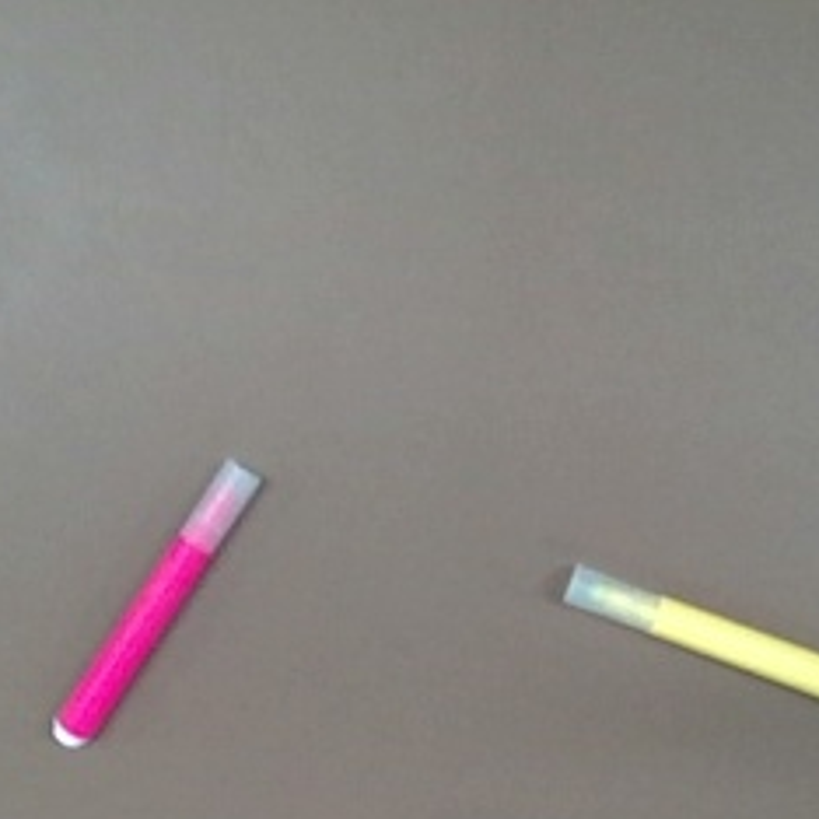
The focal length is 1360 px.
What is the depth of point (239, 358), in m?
0.532
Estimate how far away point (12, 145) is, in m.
0.526
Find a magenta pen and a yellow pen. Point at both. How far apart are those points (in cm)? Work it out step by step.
Magenta pen: pixel (187, 558), depth ≈ 53.2 cm
Yellow pen: pixel (817, 677), depth ≈ 53.1 cm
Gap in the image plane ≈ 25.2 cm
Depth gap = 53.2 - 53.1 = 0.1 cm
Straight-line distance = √(gap in the image plane² + depth gap²) = √(25.2² + 0.1²) = 25.2 cm
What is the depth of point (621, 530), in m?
0.533
